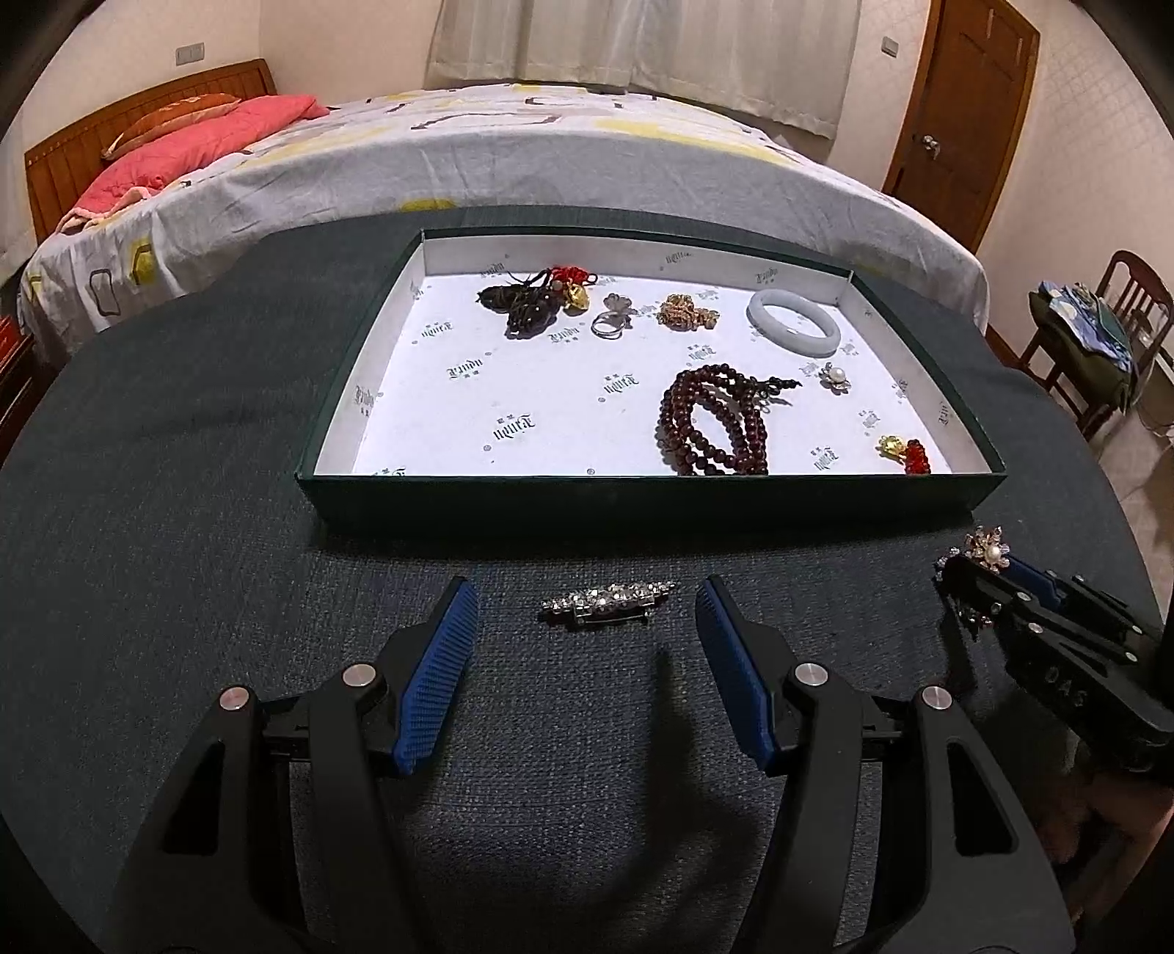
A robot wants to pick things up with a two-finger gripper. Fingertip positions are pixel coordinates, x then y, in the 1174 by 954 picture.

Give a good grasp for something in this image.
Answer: [[613, 338], [635, 296]]

